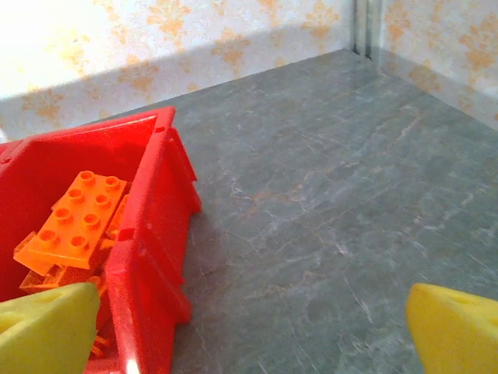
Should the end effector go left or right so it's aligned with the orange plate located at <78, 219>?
left
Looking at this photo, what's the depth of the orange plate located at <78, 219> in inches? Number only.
7.1
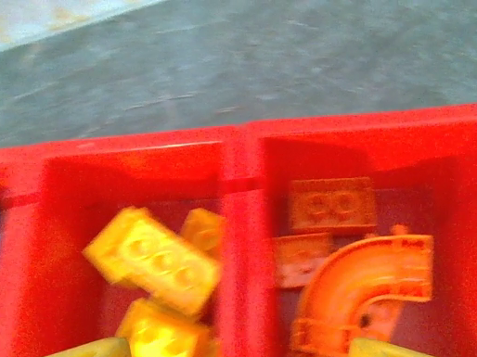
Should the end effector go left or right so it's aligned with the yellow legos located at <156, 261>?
left
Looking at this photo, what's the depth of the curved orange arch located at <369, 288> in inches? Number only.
7.5
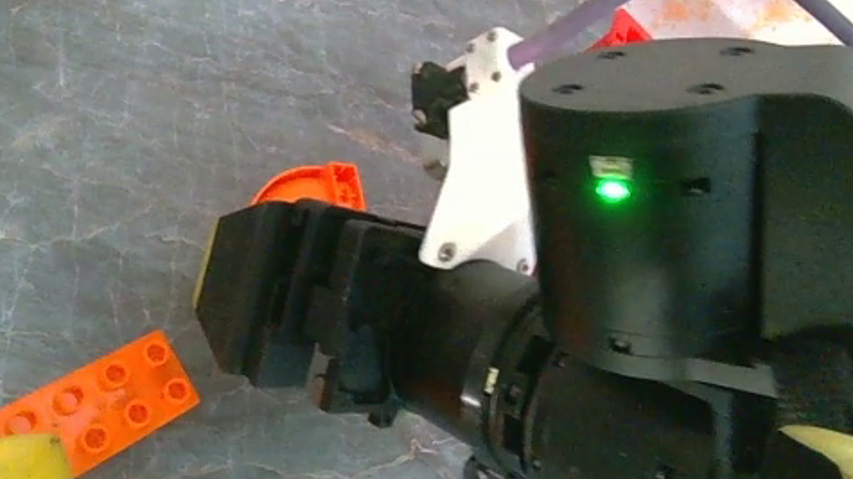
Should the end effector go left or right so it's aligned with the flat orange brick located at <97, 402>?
left
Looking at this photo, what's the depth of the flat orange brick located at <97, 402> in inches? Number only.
9.5
